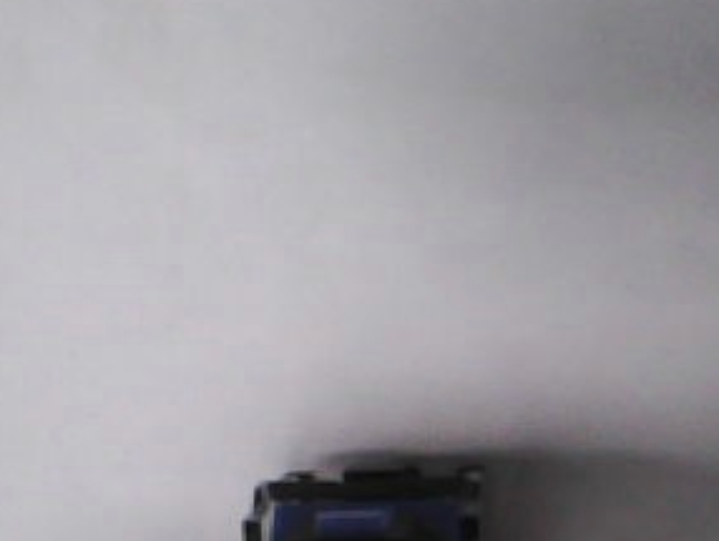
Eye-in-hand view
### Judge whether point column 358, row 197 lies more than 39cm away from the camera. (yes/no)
No

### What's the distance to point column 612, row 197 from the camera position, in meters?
Approximately 0.171m

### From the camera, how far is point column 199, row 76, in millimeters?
Approximately 178mm

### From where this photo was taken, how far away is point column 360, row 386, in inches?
Approximately 7.0in

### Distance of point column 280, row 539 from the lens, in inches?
Approximately 6.0in

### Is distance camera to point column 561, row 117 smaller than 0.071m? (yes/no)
No

